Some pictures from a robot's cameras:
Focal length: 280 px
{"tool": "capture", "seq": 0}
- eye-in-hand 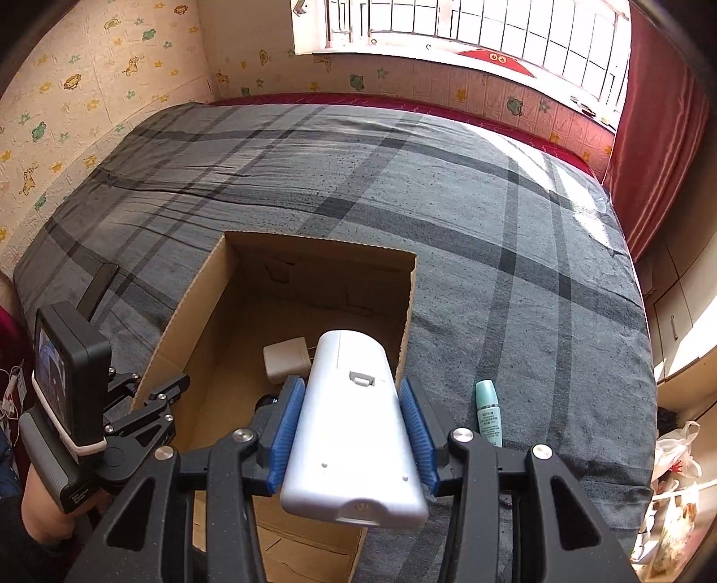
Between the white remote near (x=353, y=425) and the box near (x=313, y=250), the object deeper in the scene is the box.
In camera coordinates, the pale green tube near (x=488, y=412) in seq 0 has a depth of 25.5 cm.
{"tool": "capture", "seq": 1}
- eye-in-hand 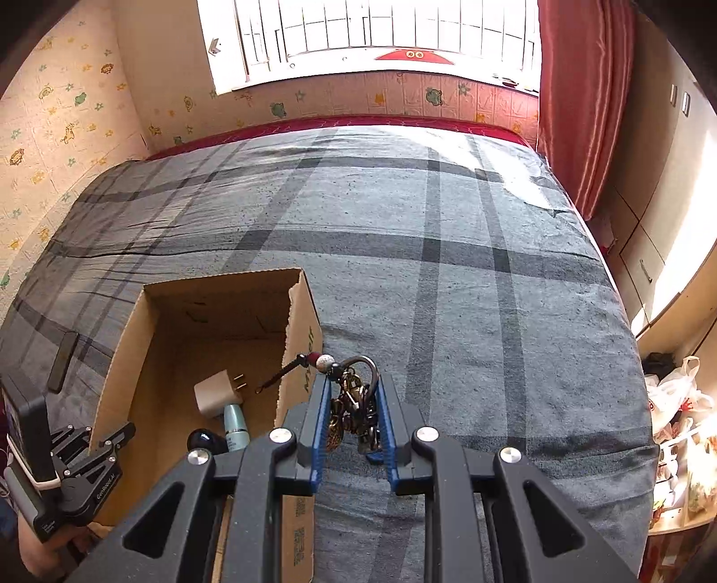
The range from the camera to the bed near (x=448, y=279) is 37.1 cm.
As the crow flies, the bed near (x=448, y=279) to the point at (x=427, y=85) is 97.9 cm.
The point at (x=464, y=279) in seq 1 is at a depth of 36.9 cm.
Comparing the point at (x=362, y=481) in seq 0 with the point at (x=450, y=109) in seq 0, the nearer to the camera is the point at (x=362, y=481) in seq 0.
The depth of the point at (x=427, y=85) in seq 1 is 80.4 cm.
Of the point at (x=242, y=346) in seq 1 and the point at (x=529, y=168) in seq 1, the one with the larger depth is the point at (x=529, y=168) in seq 1.
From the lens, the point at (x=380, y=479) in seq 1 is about 23.3 cm away.
